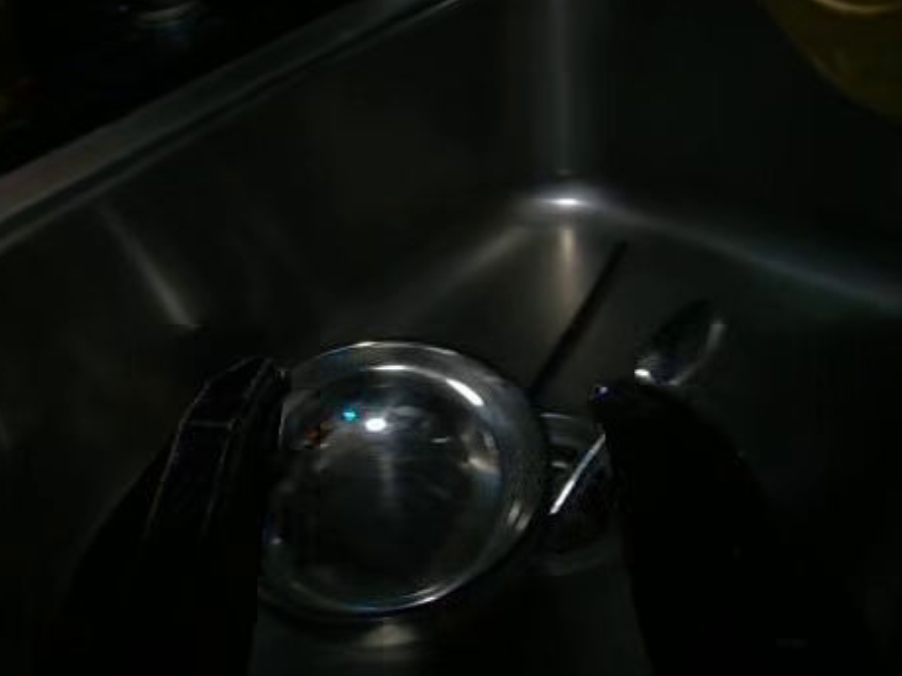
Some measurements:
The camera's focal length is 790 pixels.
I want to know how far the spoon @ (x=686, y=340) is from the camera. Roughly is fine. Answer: About 44 centimetres.
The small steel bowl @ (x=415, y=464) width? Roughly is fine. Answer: About 13 centimetres.
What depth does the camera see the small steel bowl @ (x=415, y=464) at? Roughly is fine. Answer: About 42 centimetres.
